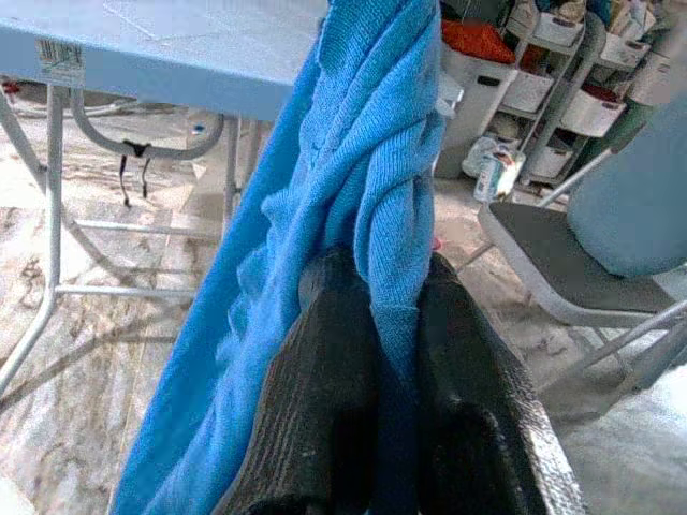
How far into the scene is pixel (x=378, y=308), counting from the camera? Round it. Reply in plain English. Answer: It's about 7 centimeters away.
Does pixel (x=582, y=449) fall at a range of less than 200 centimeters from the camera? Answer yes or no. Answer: Yes.
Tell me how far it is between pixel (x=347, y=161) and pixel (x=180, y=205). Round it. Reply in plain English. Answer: Around 129 centimeters.
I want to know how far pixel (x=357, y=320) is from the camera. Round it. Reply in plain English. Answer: About 7 centimeters from the camera.
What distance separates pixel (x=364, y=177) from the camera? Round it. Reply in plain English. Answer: Roughly 8 centimeters from the viewpoint.
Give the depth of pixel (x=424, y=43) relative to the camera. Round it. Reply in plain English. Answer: About 8 centimeters.
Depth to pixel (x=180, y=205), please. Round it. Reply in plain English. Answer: Somewhere near 127 centimeters.
